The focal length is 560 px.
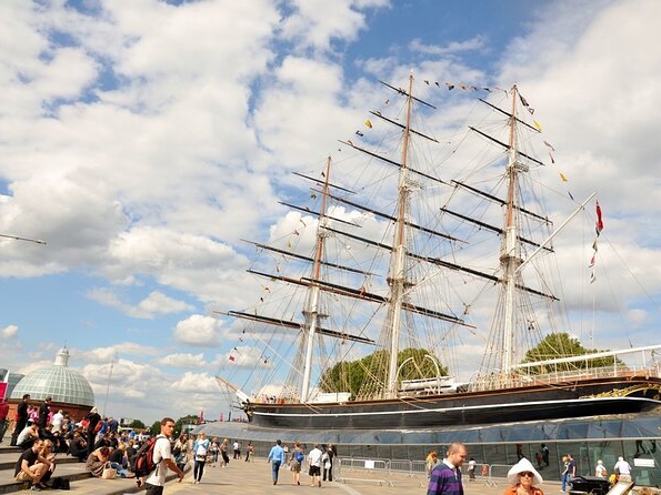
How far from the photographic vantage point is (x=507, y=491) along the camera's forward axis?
5.07 m

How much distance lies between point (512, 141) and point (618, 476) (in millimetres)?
34404

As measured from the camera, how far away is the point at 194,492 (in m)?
14.9

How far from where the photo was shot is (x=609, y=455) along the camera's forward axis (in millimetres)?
25398

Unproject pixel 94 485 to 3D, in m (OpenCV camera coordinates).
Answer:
(-5.52, 5.60, 13.33)

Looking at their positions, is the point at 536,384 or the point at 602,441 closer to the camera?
the point at 602,441

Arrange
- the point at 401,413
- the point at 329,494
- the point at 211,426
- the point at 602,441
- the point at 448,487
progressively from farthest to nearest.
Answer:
the point at 211,426 → the point at 401,413 → the point at 602,441 → the point at 329,494 → the point at 448,487

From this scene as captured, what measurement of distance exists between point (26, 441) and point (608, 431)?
2408 cm

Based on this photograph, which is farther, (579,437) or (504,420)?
(504,420)

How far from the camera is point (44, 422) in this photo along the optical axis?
17.9m

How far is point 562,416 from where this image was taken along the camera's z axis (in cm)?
3040

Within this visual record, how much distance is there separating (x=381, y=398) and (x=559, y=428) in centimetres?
1590

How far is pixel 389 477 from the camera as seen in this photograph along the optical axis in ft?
86.6

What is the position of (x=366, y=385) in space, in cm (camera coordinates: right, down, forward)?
(339, 1312, 5321)

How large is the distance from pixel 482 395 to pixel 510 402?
199cm

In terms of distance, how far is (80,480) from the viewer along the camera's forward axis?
14667mm

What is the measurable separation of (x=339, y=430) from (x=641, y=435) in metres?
24.1

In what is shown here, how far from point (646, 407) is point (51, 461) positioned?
2810 cm

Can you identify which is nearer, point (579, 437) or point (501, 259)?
point (579, 437)

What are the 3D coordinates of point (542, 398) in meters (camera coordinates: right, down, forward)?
(11.85, 8.47, 31.11)

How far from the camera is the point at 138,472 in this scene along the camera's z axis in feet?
25.2

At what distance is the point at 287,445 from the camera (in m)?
45.6

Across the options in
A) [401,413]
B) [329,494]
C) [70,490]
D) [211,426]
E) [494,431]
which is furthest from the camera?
[211,426]
